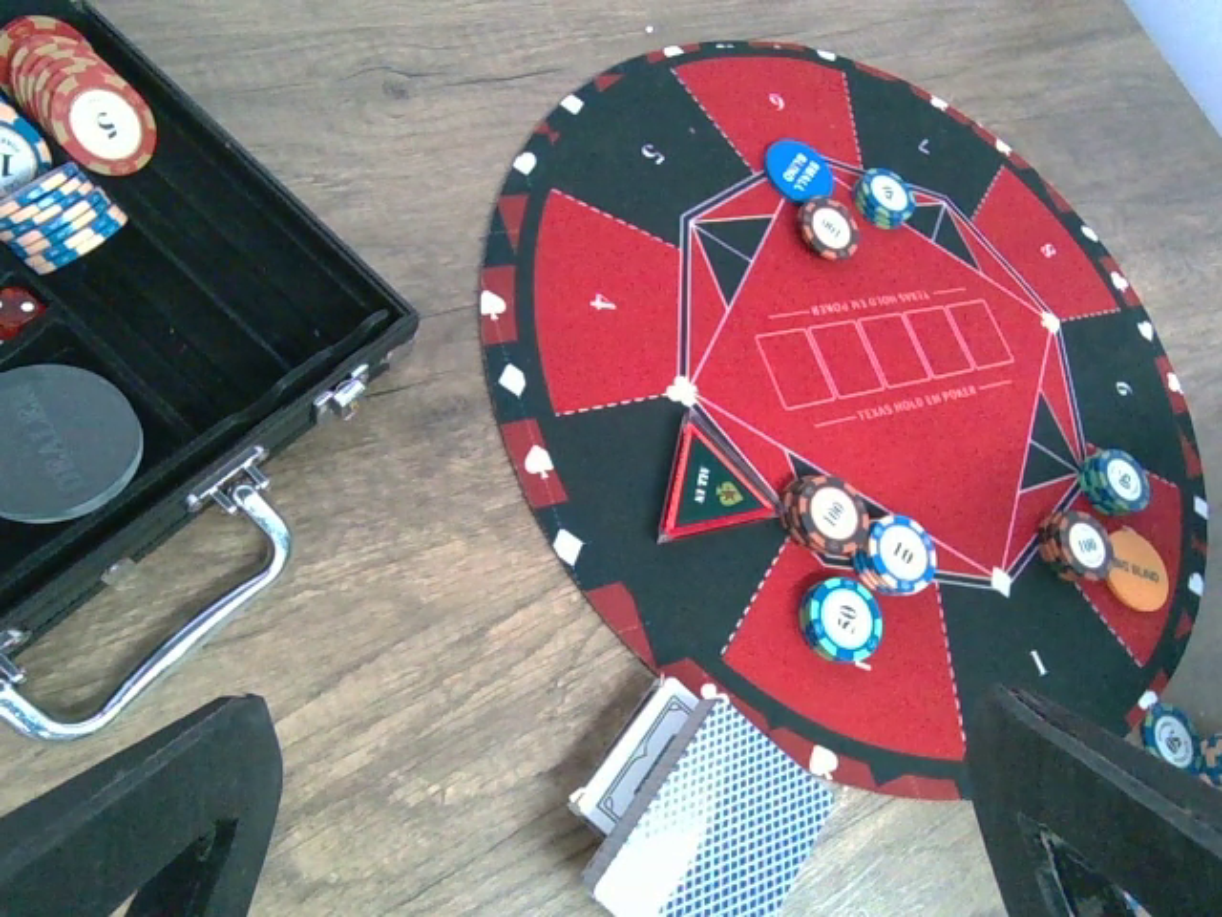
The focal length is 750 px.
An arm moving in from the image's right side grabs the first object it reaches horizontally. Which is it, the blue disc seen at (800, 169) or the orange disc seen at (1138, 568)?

the orange disc

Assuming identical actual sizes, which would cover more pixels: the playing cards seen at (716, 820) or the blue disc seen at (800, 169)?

the playing cards

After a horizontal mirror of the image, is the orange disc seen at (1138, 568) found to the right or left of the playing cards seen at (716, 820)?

left

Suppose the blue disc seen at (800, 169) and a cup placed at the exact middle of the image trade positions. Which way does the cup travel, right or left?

right

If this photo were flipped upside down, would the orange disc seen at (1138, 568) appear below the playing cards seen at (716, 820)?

yes

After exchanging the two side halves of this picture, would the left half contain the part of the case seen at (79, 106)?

no

